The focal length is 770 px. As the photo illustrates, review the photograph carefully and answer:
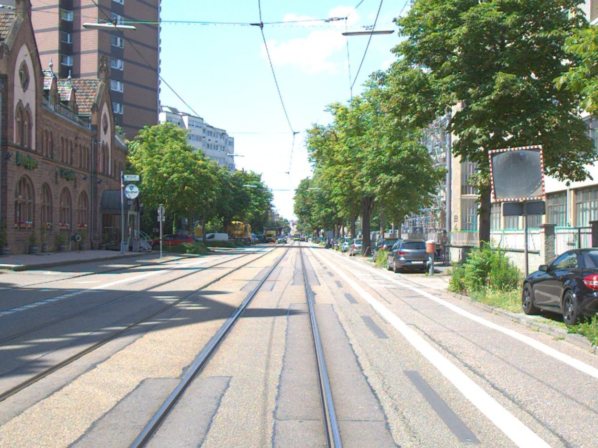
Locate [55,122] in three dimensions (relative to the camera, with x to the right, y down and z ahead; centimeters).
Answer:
(-1473, -589, 4728)

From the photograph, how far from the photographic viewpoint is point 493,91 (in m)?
19.8

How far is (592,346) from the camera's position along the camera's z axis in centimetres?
1108

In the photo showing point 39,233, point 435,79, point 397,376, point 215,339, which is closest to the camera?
point 397,376

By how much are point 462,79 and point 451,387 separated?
1404cm

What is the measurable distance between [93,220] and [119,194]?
2758 mm

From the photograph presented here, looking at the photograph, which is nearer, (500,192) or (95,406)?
(95,406)

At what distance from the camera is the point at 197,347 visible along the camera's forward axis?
10.4 metres

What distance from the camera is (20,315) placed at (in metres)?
14.6

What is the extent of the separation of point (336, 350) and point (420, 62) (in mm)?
14009

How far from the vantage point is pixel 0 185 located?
38.6 m

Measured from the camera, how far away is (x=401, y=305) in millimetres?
17368

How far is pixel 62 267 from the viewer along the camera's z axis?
106ft

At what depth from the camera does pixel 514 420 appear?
6503 millimetres

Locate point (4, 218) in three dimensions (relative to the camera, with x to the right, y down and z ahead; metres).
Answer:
(-14.52, -0.25, 38.55)

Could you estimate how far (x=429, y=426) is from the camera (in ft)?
20.6

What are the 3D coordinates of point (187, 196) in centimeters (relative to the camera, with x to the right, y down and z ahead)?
(-1032, -245, 7210)

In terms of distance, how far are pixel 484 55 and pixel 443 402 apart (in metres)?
15.6

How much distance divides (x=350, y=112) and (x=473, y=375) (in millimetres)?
49416

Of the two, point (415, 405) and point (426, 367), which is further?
point (426, 367)

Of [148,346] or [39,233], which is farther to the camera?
[39,233]

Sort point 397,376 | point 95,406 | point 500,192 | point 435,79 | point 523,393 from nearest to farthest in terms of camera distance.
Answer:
point 95,406 → point 523,393 → point 397,376 → point 500,192 → point 435,79

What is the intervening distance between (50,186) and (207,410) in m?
42.3
